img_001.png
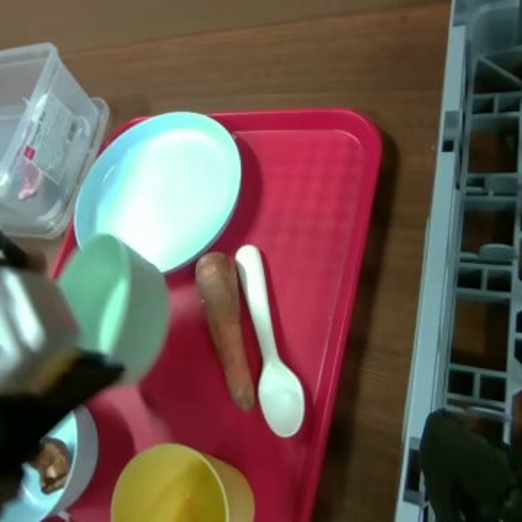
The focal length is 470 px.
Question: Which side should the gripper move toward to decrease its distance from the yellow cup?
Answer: left

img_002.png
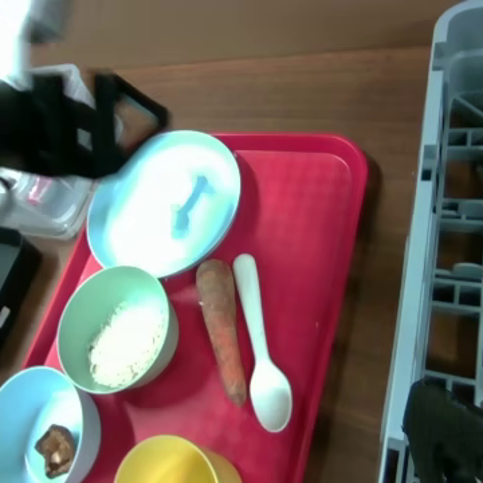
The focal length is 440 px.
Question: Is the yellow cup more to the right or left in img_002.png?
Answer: left

